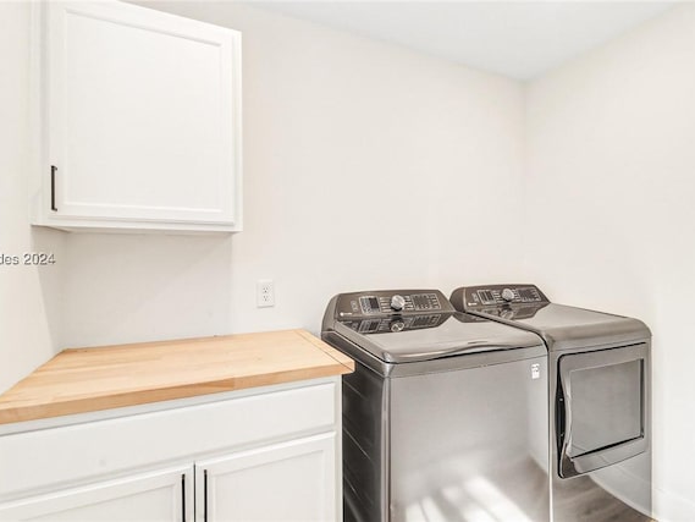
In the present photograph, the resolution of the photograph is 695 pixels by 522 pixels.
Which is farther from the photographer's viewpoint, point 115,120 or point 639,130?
point 639,130

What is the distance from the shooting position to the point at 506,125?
240cm

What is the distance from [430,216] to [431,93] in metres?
0.73

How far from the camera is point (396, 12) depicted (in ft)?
5.81

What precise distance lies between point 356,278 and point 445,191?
793mm

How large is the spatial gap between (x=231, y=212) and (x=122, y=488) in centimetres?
92

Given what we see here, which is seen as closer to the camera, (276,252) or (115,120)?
(115,120)

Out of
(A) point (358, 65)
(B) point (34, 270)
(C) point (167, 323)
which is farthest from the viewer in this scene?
(A) point (358, 65)

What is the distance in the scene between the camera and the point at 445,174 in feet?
7.25

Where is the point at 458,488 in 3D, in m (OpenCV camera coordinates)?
(0.40, 0.83, 1.32)

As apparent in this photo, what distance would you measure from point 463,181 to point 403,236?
1.85ft

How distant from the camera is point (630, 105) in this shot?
1858 millimetres

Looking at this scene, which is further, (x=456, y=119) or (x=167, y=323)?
(x=456, y=119)

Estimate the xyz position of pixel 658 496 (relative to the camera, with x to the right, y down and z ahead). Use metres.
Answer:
(1.51, 1.14, 1.75)

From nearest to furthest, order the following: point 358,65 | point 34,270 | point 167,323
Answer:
point 34,270 → point 167,323 → point 358,65

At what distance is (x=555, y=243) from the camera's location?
7.41 ft

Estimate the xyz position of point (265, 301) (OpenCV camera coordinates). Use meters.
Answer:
(-0.39, 0.19, 1.76)

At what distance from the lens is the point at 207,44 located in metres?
1.37

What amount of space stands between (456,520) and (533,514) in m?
0.37

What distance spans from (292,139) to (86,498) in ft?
5.07

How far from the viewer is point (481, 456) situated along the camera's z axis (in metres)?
1.36

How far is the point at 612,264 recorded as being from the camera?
1.94 m

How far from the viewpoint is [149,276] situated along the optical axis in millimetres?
1575
